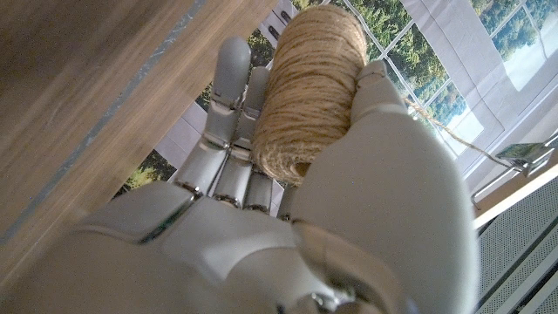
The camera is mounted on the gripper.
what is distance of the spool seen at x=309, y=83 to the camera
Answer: Maybe 3.8 inches.
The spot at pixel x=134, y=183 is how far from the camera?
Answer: I'd say 19.8 inches.
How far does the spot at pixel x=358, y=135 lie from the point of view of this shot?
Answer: About 2.5 inches.
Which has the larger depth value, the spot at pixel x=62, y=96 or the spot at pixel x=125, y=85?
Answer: The spot at pixel x=125, y=85, by depth.
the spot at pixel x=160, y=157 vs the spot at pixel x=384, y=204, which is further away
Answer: The spot at pixel x=160, y=157, by depth.
